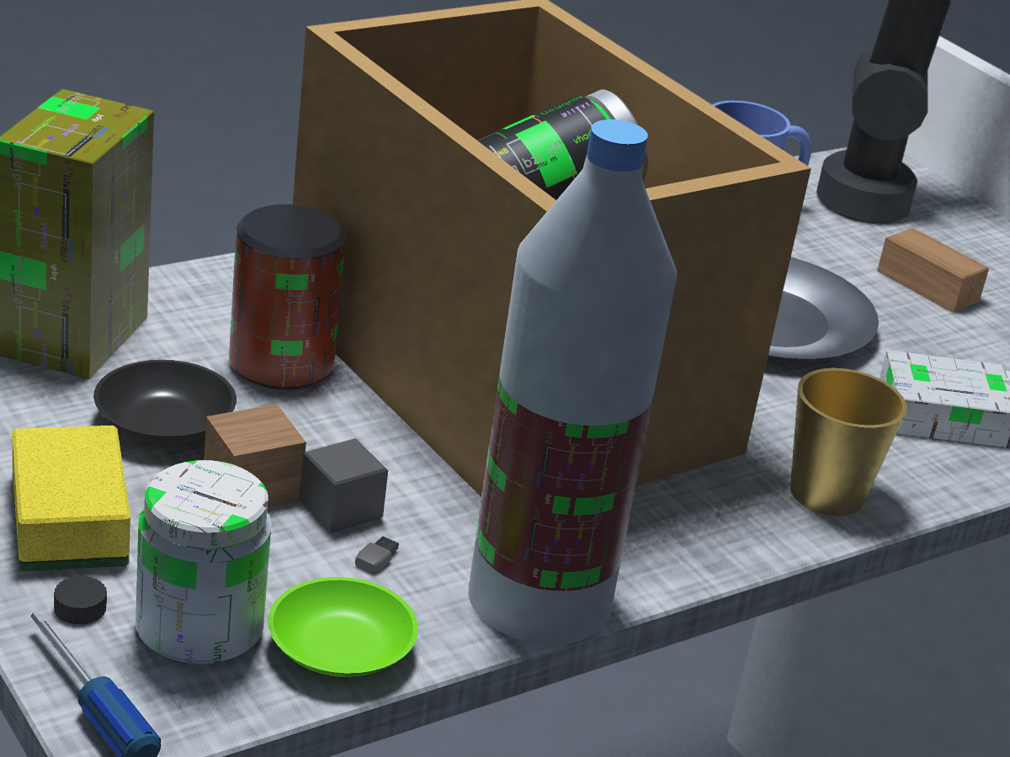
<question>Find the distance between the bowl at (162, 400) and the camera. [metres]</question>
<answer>1.30</answer>
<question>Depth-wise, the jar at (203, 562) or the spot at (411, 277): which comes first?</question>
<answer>jar at (203, 562)</answer>
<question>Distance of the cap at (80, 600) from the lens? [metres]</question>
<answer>1.10</answer>
